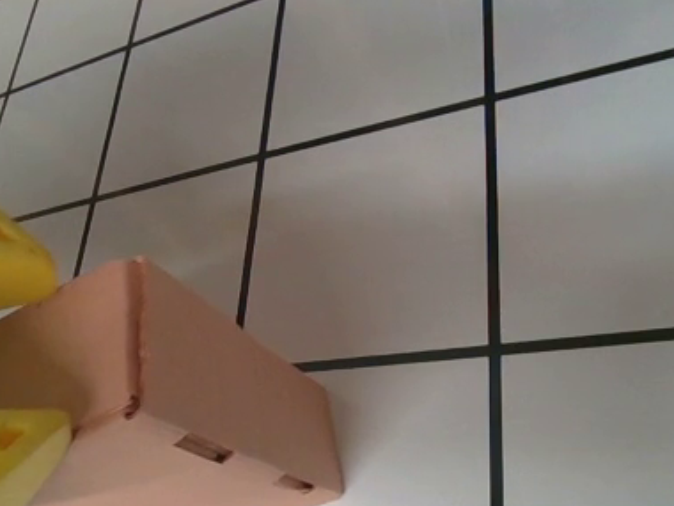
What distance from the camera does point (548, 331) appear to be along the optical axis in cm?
21.9

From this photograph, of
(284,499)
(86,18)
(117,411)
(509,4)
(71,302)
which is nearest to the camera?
(117,411)

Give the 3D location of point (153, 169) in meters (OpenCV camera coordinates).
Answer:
(-0.089, -0.040, 0.341)

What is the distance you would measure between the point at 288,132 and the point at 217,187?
4.0cm

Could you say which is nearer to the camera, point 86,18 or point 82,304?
point 82,304

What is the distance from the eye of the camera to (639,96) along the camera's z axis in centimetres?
24.4

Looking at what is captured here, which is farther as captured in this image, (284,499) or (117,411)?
(284,499)

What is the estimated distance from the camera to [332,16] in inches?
13.10

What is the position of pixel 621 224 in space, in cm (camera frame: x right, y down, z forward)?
(8.9, -0.9, 22.5)

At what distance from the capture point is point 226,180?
12.42 inches

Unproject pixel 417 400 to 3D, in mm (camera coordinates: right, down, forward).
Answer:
(26, 48, 227)

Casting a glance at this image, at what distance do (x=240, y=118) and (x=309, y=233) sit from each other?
0.266ft

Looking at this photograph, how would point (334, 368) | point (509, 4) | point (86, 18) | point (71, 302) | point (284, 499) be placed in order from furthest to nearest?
point (86, 18) → point (509, 4) → point (334, 368) → point (284, 499) → point (71, 302)

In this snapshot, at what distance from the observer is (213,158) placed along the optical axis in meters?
0.325

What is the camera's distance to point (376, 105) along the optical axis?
29.5 cm

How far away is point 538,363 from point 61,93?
1.058 feet

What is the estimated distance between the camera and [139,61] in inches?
15.30

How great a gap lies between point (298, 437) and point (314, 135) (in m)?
0.142

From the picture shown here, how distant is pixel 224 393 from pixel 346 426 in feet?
0.232

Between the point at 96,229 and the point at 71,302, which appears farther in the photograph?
the point at 96,229

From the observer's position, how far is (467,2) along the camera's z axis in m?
0.299

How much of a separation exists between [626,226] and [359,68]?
13.7 cm

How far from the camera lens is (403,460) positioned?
0.219 m
